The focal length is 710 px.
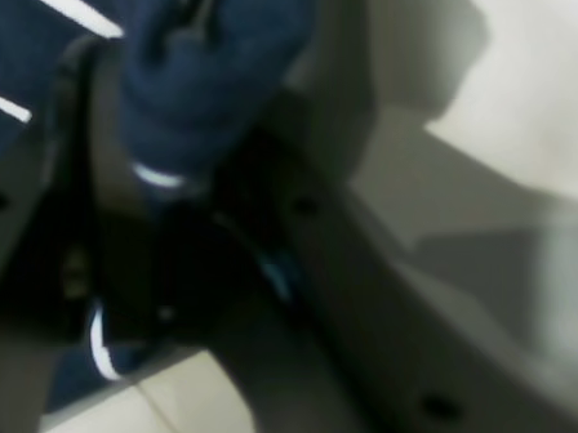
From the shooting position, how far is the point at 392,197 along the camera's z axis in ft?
0.368

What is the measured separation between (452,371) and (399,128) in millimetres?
49

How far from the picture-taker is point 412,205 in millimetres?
111

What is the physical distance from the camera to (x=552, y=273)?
106 millimetres

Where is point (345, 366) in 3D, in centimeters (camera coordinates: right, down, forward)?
(0.4, 1.3, 6.6)

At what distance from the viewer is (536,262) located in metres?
0.106

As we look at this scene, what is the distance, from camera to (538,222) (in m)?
0.104

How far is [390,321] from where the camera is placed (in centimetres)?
7.1

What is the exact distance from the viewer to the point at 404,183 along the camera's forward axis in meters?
0.111

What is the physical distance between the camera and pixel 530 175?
10.2cm

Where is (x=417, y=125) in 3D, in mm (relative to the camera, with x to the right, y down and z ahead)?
(18, -13, 106)

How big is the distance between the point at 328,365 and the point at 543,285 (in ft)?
0.165

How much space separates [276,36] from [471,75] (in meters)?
0.029

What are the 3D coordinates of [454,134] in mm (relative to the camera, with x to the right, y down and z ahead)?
(22, -12, 105)

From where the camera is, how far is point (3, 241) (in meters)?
0.074
